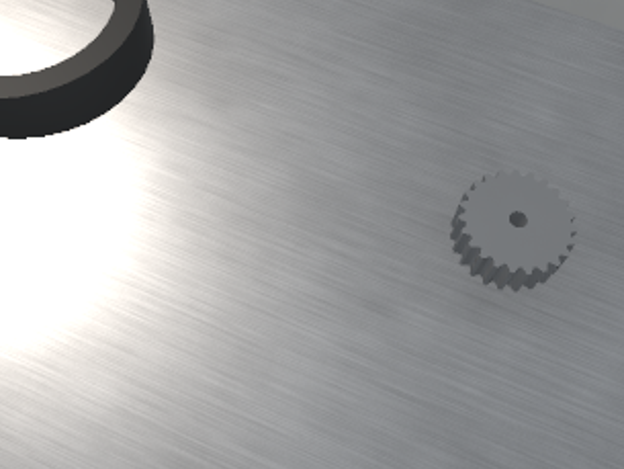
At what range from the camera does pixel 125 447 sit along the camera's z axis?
0.206 meters

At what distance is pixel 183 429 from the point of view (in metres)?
0.209

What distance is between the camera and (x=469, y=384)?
0.218 metres

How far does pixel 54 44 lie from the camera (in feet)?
0.922

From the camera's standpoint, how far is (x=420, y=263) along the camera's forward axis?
0.781 ft

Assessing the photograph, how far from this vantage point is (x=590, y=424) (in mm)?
213
